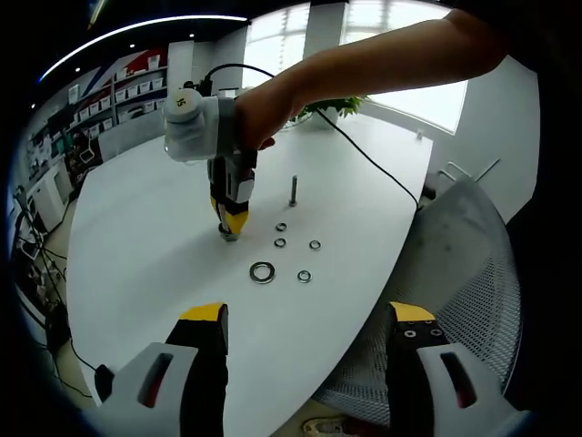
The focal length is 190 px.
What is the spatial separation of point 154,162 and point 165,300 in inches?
21.68

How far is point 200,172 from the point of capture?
447 millimetres

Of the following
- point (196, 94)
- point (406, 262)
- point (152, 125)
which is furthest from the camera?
point (152, 125)

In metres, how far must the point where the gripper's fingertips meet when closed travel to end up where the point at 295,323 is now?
0.099

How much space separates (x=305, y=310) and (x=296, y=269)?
6.3 centimetres

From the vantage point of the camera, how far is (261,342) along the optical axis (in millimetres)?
175

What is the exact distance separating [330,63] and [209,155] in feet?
0.519

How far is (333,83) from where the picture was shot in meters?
0.168

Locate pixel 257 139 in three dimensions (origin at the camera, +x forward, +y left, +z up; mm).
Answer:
(186, 46, 88)

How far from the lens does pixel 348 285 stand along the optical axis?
0.798ft

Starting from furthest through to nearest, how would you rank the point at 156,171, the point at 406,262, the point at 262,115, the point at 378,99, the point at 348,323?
the point at 378,99 → the point at 156,171 → the point at 406,262 → the point at 348,323 → the point at 262,115

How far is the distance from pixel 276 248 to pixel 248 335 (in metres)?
0.134

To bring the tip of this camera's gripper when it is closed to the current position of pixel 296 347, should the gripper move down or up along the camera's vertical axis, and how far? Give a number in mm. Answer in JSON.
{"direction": "down", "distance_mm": 74}

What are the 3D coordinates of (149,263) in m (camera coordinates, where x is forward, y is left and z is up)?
(0.223, 0.233, -0.062)

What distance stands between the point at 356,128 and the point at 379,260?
1.033m

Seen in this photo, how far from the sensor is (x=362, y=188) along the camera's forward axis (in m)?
0.454

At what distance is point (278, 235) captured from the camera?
30.3 centimetres

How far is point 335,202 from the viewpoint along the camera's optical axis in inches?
15.38

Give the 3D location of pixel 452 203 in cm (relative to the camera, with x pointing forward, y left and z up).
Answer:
(29.8, -30.1, 3.9)

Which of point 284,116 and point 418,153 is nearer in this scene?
point 284,116

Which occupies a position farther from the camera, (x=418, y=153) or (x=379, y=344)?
(x=418, y=153)

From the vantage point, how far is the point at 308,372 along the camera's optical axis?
154 mm

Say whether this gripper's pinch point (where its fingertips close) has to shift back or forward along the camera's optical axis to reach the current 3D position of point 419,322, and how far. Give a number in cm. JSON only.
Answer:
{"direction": "back", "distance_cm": 3.6}

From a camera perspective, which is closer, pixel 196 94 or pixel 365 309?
pixel 196 94

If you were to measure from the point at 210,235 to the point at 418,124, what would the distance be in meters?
2.672

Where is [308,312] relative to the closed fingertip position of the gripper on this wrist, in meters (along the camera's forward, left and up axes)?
(0.094, -0.005, -0.047)

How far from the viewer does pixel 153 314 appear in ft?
0.552
